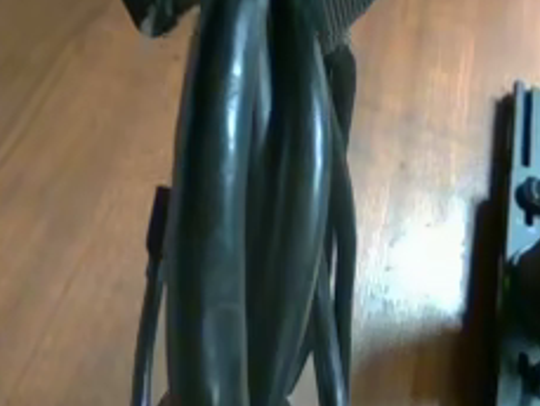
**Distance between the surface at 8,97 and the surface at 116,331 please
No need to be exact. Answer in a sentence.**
The distance from the surface at 8,97 to the surface at 116,331 is 0.18 m.

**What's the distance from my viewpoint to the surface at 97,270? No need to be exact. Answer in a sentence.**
The camera sees the surface at 97,270 at a depth of 0.45 m.

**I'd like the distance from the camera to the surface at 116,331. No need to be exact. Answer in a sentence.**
Looking through the camera, the surface at 116,331 is about 0.43 m away.

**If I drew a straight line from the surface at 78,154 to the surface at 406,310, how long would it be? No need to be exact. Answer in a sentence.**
The Euclidean distance from the surface at 78,154 to the surface at 406,310 measures 0.23 m.

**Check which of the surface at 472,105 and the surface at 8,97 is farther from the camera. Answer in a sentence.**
Between the surface at 8,97 and the surface at 472,105, the one that lies farther from the camera is the surface at 472,105.

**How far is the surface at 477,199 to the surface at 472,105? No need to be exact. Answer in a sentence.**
Measured in 3D, the distance from the surface at 477,199 to the surface at 472,105 is 0.10 m.

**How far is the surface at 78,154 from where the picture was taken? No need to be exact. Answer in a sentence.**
The surface at 78,154 lies at roughly 0.49 m from the camera.

